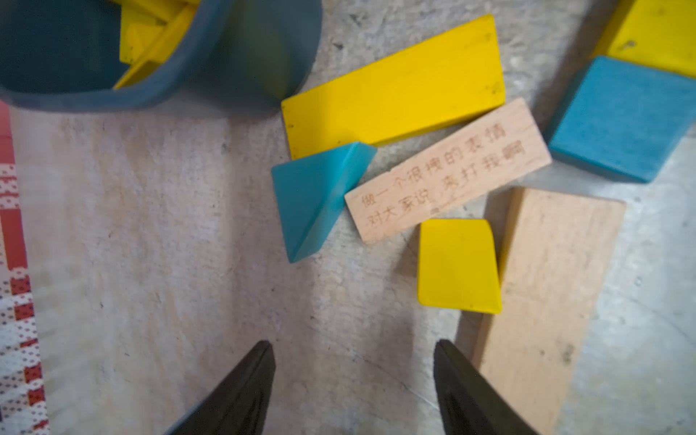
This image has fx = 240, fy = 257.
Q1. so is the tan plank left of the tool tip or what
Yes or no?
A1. No

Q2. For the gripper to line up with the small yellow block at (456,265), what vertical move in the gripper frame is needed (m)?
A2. up: 0.028

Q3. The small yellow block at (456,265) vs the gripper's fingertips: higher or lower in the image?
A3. Higher

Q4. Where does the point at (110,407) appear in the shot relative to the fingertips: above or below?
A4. Below

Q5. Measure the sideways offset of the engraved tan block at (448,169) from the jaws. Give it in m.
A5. right: 0.037

